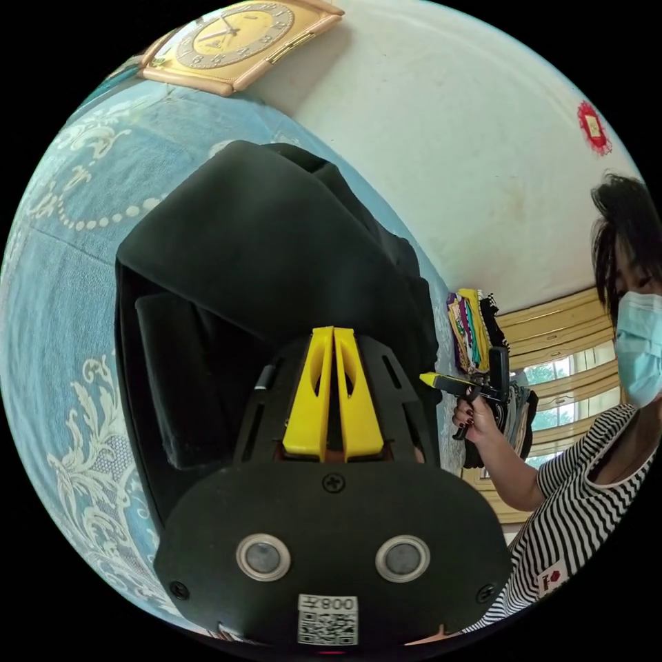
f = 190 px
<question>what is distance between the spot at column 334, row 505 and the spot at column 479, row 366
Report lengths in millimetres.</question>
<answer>Around 1084 millimetres, point to point.</answer>
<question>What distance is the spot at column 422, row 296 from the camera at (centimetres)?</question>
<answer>Estimated at 44.5 centimetres.</answer>
